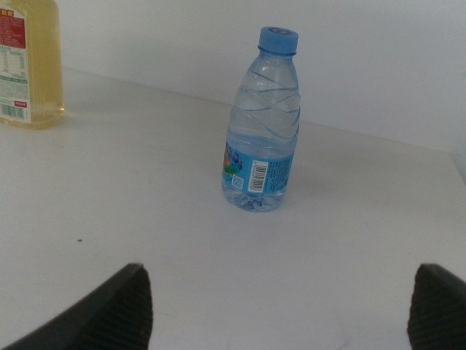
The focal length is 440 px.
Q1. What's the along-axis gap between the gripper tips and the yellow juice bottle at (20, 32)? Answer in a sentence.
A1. The forward offset of the yellow juice bottle at (20, 32) from the gripper's fingertips along the gripper's pointing direction is 0.34m.

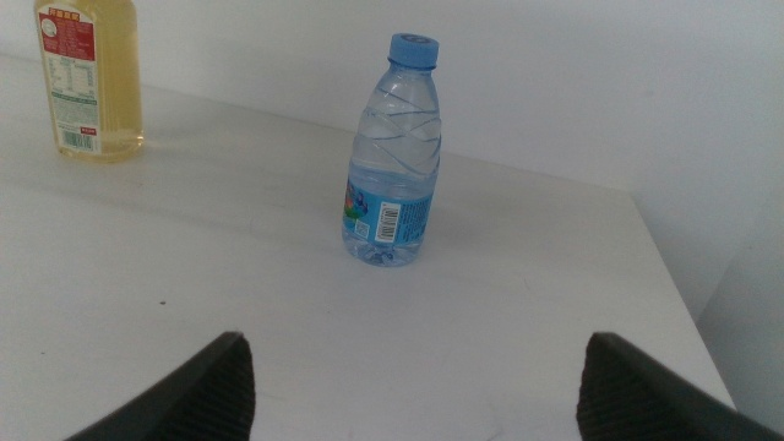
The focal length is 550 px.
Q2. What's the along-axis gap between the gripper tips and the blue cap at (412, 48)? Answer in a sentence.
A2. The forward offset of the blue cap at (412, 48) from the gripper's fingertips along the gripper's pointing direction is 0.27m.

